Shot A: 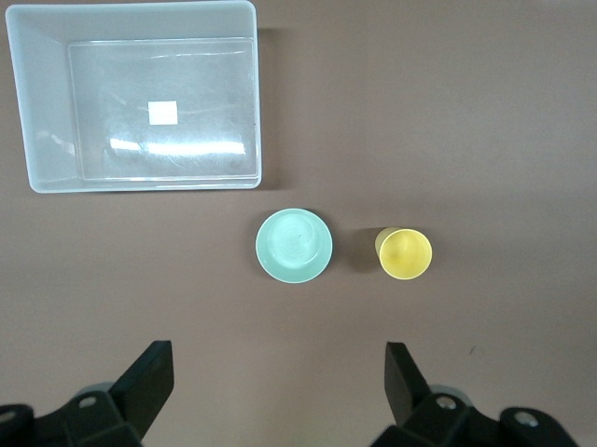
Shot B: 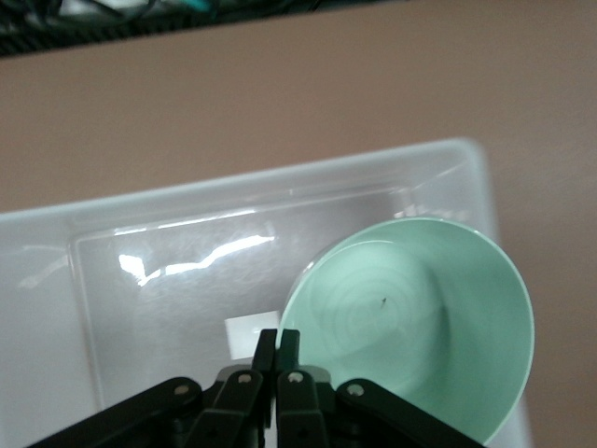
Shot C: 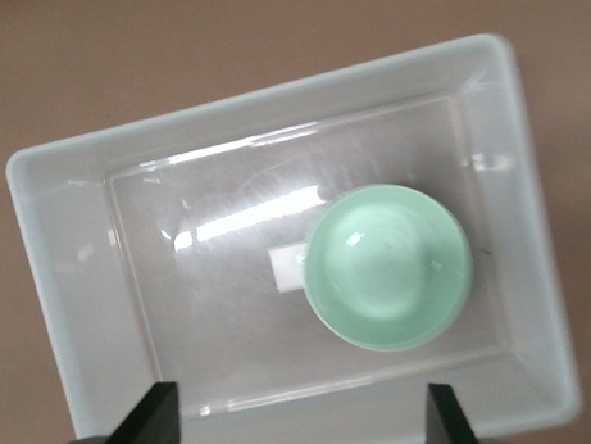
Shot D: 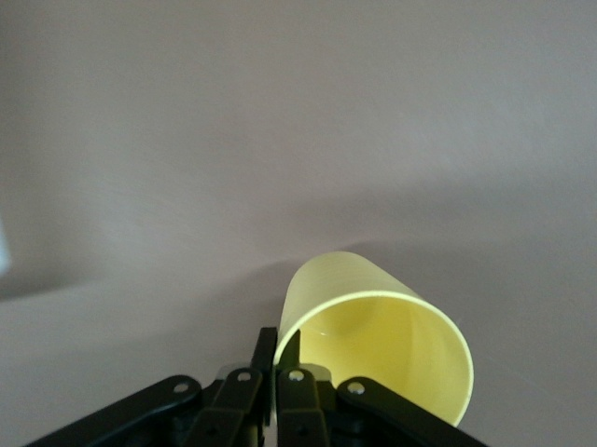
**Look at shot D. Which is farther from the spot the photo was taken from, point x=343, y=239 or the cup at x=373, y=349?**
point x=343, y=239

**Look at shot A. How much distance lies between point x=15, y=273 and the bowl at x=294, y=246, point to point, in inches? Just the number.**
18.8

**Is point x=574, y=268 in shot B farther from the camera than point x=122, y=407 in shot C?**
no

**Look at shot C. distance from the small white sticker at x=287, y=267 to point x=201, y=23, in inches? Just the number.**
8.2

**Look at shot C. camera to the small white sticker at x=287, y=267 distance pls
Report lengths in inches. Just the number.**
16.1

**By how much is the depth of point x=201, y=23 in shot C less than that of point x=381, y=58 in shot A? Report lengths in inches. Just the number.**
6.0

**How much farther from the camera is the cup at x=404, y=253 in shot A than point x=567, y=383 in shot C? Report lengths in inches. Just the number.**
11.9

